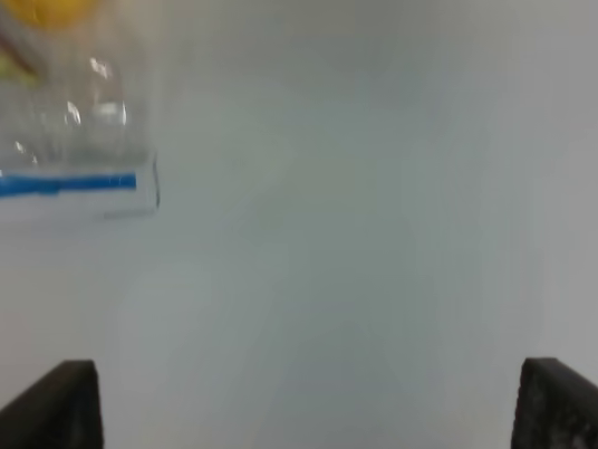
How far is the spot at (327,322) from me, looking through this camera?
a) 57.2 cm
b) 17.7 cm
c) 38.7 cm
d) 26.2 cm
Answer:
c
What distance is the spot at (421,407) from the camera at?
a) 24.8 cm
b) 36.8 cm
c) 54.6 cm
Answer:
b
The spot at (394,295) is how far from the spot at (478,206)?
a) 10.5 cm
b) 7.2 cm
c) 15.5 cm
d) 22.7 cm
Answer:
b
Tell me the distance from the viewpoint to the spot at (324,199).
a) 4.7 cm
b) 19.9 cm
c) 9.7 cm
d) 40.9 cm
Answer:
d
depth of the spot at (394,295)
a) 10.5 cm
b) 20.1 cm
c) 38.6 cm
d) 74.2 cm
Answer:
c
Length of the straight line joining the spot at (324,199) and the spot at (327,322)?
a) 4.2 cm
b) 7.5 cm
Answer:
b
